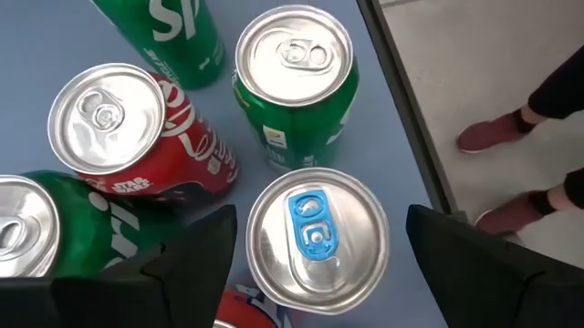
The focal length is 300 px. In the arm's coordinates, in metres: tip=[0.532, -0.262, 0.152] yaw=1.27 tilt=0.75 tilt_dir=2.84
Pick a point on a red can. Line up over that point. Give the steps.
Red can: pixel (132, 138)
Where the gripper would land: (321, 218)
Offset right in the picture ≈ -0.083 m
Offset up in the picture ≈ 0.039 m
Picture right, in the arm's axes = (cos(yaw), sin(yaw)) = (cos(1.27), sin(1.27)) = (0.296, 0.955)
Picture up, in the arm's axes = (-sin(yaw), cos(yaw)) = (-0.955, 0.296)
Move = offset right * picture right + offset up * picture up = -0.083 * (0.296, 0.955) + 0.039 * (-0.955, 0.296) = (-0.062, -0.068) m
Target = tip + move = (0.532, -0.262) + (-0.062, -0.068) = (0.470, -0.330) m
Distance to move = sqrt((-0.062)^2 + (-0.068)^2) = 0.092 m
Lined up already (within 0.02 m)? 0.092 >= 0.02, so no
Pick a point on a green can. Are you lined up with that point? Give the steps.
Green can: pixel (295, 78)
Where the gripper would land: (321, 218)
Offset right in the picture ≈ -0.010 m
Offset up in the picture ≈ 0.065 m
Picture right, in the arm's axes = (cos(yaw), sin(yaw)) = (cos(1.27), sin(1.27)) = (0.296, 0.955)
Picture up, in the arm's axes = (-sin(yaw), cos(yaw)) = (-0.955, 0.296)
Move = offset right * picture right + offset up * picture up = -0.010 * (0.296, 0.955) + 0.065 * (-0.955, 0.296) = (-0.065, 0.010) m
Target = tip + move = (0.532, -0.262) + (-0.065, 0.010) = (0.467, -0.252) m
Distance to move = sqrt((-0.065)^2 + 0.010^2) = 0.066 m
Lined up (within 0.02 m)? 0.066 >= 0.02, so no
